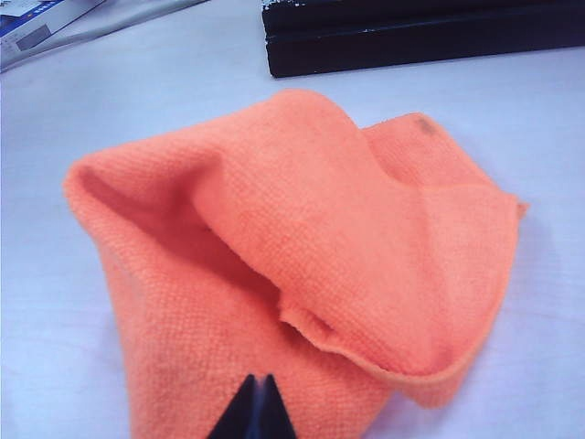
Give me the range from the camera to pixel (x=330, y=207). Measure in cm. Estimated at 14.7 cm.
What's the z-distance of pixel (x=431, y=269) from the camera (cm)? I'd estimate 17.1 cm.
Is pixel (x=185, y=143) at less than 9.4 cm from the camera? no
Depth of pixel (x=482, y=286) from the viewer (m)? It's about 0.166 m away.
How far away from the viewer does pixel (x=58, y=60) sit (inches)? Somewhere near 15.4 in.
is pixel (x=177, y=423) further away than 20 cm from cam no
